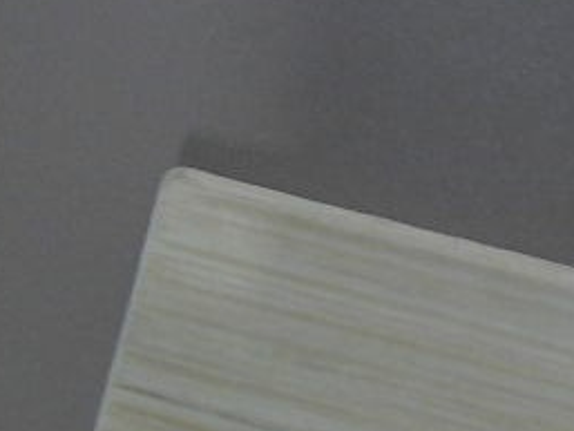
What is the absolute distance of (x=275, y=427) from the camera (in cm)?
18.6

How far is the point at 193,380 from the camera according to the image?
191mm

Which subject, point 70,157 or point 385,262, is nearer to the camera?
point 385,262

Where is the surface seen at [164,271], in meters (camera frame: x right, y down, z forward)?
(-0.022, 0.010, 0.194)

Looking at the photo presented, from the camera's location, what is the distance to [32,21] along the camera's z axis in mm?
223

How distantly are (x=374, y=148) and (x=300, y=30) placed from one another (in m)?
0.028

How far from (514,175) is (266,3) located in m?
0.061

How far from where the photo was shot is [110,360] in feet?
0.699

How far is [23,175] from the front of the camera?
221mm

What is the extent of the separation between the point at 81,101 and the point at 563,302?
0.349 feet

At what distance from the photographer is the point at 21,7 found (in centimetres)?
22.3

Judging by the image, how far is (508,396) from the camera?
17.7 centimetres

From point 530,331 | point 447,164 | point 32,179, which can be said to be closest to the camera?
point 530,331

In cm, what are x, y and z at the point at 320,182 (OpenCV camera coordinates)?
(0.7, -0.7, 20.6)

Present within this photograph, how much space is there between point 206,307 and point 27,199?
5.1cm

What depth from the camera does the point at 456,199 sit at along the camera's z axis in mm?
199

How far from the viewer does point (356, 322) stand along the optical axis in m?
0.184

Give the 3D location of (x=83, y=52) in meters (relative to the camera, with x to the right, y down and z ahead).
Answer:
(-0.041, -0.033, 0.220)

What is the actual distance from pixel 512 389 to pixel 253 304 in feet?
0.161

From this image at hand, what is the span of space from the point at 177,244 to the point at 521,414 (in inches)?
2.74

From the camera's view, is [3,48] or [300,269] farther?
[3,48]

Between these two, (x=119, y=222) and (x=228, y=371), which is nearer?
(x=228, y=371)

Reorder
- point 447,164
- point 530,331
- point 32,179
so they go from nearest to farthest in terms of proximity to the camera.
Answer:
point 530,331 < point 447,164 < point 32,179
